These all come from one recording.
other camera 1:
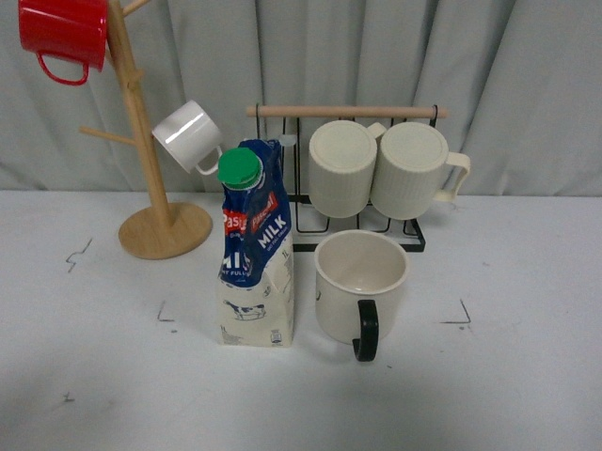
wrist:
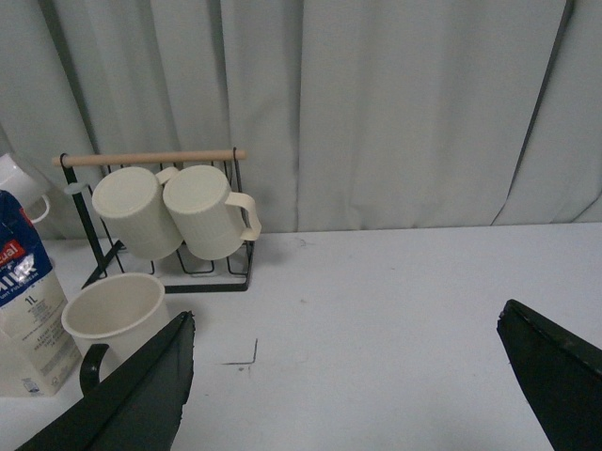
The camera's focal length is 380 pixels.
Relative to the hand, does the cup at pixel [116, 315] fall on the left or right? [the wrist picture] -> Left.
